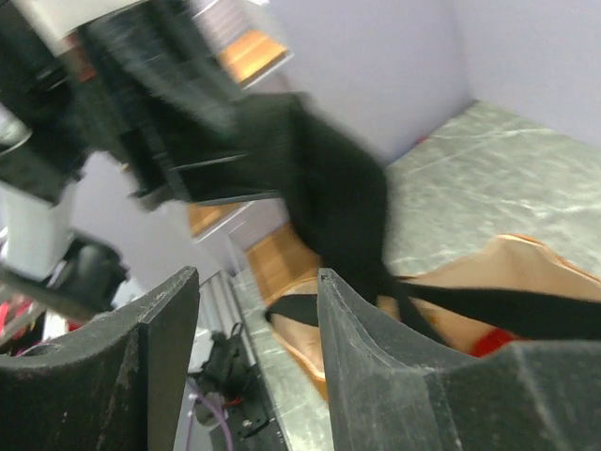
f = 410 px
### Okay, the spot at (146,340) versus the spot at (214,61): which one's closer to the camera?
The spot at (146,340).

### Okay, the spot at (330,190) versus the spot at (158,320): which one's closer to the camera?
The spot at (158,320).

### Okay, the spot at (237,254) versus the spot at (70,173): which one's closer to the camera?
The spot at (70,173).

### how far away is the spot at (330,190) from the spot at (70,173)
9.5 inches.

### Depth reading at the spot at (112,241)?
33.2 inches.

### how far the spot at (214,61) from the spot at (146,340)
6.2 inches.

